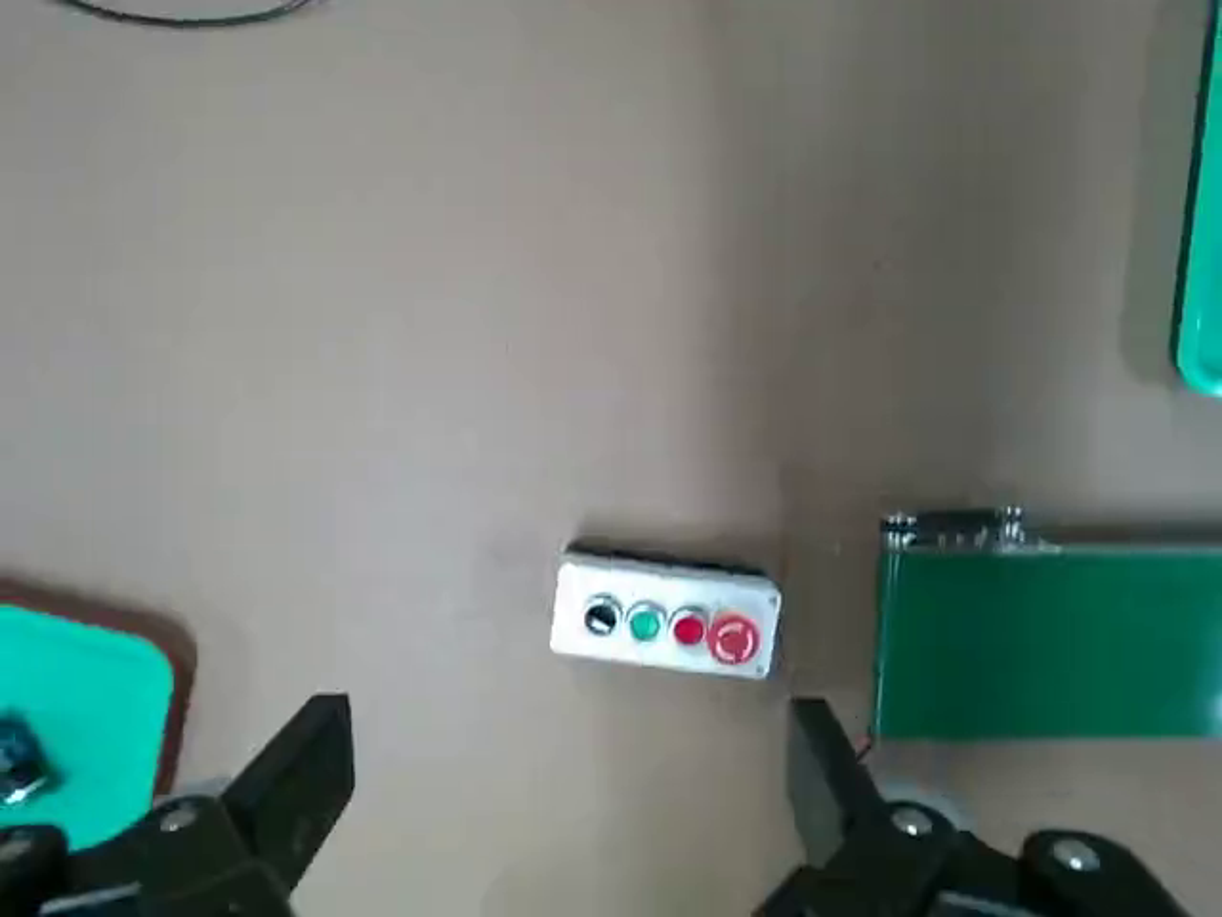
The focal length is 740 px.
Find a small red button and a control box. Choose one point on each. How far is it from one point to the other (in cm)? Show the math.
Small red button: pixel (732, 635), depth ~ 55.4 cm
Control box: pixel (631, 610), depth ~ 56.4 cm
Difference across the image ~ 7.7 cm
Depth difference = 56.4 - 55.4 = 1.0 cm
Straight-line distance = sqrt(difference across the image**2 + depth difference**2) = sqrt(7.7**2 + 1.0**2) = 7.8 cm
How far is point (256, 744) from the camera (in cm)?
64.9
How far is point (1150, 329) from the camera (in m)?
0.60
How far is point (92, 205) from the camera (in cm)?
58.5
